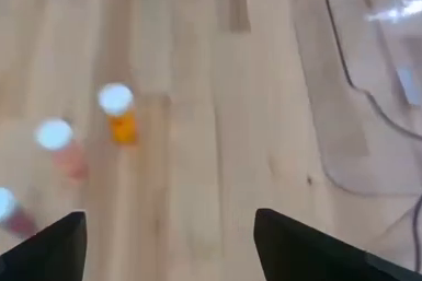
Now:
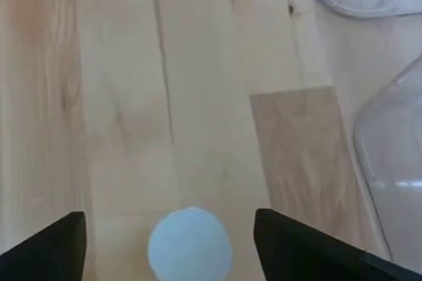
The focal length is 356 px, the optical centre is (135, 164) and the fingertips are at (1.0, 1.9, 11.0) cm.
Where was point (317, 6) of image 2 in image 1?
[328, 180]
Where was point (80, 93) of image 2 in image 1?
[167, 219]
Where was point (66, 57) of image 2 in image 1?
[160, 194]
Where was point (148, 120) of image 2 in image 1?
[208, 243]
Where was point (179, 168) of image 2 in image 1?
[225, 279]
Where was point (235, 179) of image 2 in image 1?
out of view
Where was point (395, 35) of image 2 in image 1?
[383, 206]
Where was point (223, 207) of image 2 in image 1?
out of view
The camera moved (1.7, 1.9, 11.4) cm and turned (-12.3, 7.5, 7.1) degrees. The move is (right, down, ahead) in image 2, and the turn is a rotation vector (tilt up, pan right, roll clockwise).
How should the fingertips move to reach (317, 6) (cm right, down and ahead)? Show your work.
Same point in image 1: (328, 180)
Lens distortion: small
With the camera's turn undone = (328, 180) rotated by (12.3, -7.5, -7.1) degrees = (270, 84)
Shift in y = 84 − 6 = 78 px
Pixels from centre = 84 − 164 = -80 px
Depth = (focal length × move down − pixels from centre × move ahead) / shift = (356 × 1.9 − (-80) × 11.4) / 78 = (676.4 − (-912)) / 78 = 1588.4 / 78 = 20.4 cm
Right of the camera ≈ 10.5 cm
Down from the camera ≈ -9.2 cm
Offset = (right, down, depth) − fingertips = (10.5, -9.2, 20.4) − (1.0, 1.9, 11.0) = (9.5, -11.1, 9.4) cm
If I closed now, would that point be between the fingertips? no
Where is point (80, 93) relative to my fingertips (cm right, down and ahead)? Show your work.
Same point in image 1: (167, 219)
Lens distortion: small
With the camera's turn undone = (167, 219) rotated by (12.3, -7.5, -7.1) degrees = (122, 141)
Shift in y = 141 − 93 = 48 px
Pixels from centre = 141 − 164 = -23 px
Depth = (focal length × move down − pixels from centre × move ahead) / shift = (356 × 1.9 − (-23) × 11.4) / 48 = (676.4 − (-262.2)) / 48 = 938.6 / 48 = 19.6 cm
Right of the camera = (x − centre x) × depth / focal length = (80 − 135) × 19.6 / 356 = -3.0 cm
Down from the camera = (y − centre y) × depth / focal length = (93 − 164) × 19.6 / 356 = -3.9 cm
Offset = (right, down, depth) − fingertips = (-3.0, -3.9, 19.6) − (1.0, 1.9, 11.0) = (-4.0, -5.8, 8.6) cm
If I closed now, would that point be between the fingertips? no
